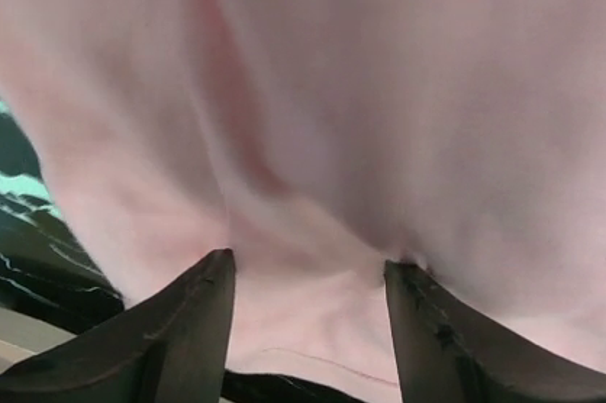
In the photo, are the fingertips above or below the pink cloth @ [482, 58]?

below

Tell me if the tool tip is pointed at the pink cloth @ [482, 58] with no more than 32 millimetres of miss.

no

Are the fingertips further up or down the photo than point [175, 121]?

down

